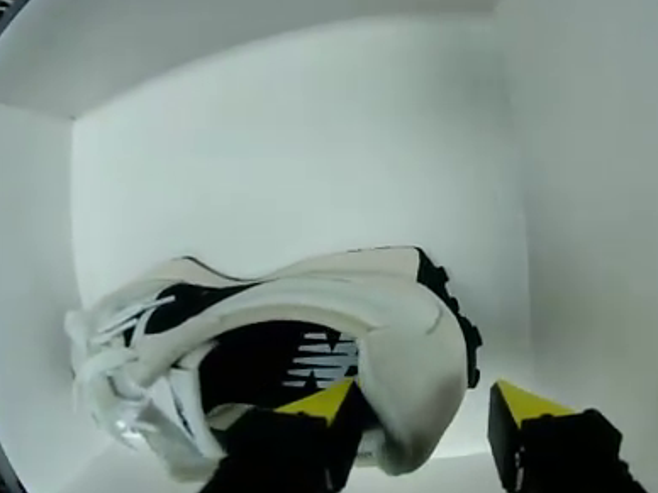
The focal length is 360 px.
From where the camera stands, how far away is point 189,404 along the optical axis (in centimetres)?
12.4

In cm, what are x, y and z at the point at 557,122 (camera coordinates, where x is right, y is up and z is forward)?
(9.8, 5.8, 12.9)

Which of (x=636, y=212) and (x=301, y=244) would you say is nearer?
(x=636, y=212)

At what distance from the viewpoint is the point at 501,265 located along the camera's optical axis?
0.607 feet

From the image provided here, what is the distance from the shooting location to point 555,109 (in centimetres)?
12.8

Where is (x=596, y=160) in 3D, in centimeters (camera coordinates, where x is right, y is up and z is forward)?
(9.6, 3.4, 10.2)

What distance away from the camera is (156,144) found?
237 mm

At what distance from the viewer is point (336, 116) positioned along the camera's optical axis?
0.667ft

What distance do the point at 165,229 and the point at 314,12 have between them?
173 millimetres

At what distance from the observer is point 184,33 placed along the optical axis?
186 mm

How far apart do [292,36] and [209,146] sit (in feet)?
0.294

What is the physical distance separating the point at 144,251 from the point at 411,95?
0.701ft

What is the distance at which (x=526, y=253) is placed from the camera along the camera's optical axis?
0.180 meters

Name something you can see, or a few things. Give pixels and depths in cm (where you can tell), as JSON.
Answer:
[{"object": "white shoebox", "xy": [346, 114], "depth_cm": 20.2}, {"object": "sneaker", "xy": [295, 326]}]

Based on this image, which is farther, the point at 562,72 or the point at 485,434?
the point at 485,434

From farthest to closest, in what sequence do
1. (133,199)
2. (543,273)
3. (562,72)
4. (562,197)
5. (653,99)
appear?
(133,199) → (543,273) → (562,197) → (562,72) → (653,99)

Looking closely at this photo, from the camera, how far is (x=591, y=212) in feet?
0.365

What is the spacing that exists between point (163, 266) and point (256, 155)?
10.2cm
